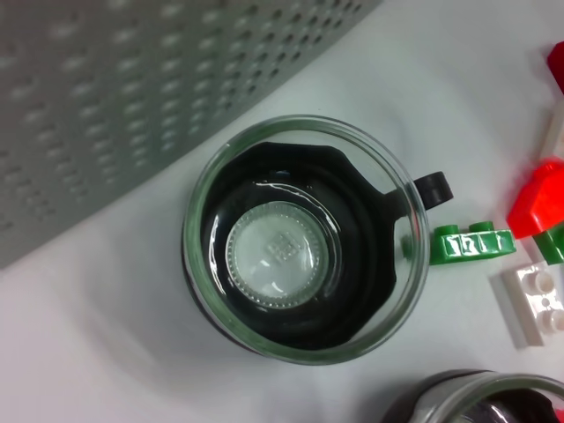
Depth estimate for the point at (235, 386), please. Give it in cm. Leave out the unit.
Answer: 18.9
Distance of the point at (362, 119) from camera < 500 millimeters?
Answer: Yep.
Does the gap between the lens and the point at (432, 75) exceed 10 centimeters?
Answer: Yep.
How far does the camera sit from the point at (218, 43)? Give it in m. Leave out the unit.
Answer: 0.125
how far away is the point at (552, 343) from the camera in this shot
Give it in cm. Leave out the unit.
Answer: 22.1
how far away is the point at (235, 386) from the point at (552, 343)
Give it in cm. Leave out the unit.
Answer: 13.1
